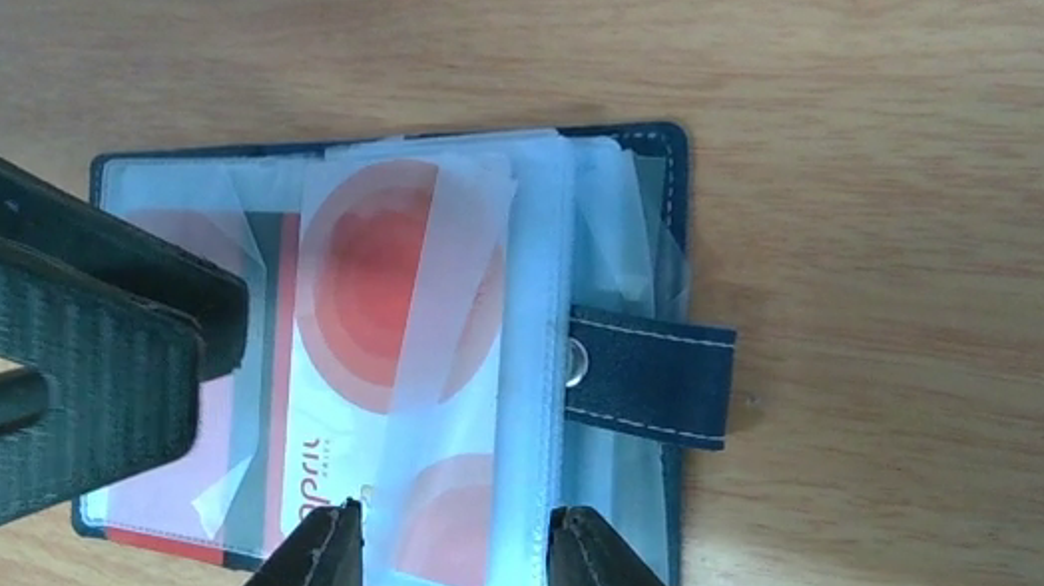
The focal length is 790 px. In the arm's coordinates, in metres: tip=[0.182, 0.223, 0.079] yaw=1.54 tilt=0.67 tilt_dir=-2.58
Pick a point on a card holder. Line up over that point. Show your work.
Card holder: pixel (602, 441)
Spot straight below the gripper: (574, 478)
Error right in the image ~ 0.005 m
Error up in the image ~ 0.007 m
Image right, in the arm's axes = (cos(yaw), sin(yaw)) = (cos(1.54), sin(1.54)) = (0.031, 1.000)
Image up, in the arm's axes = (-sin(yaw), cos(yaw)) = (-1.000, 0.031)
Move = error right * image right + error up * image up = 0.005 * (0.031, 1.000) + 0.007 * (-1.000, 0.031) = (-0.007, 0.005) m
Goal = tip + move = (0.182, 0.223) + (-0.007, 0.005) = (0.175, 0.228) m
Length of the move = sqrt((-0.007)**2 + 0.005**2) = 0.009 m
Lined up before the move (within 0.02 m)? 0.009 < 0.02, so yes
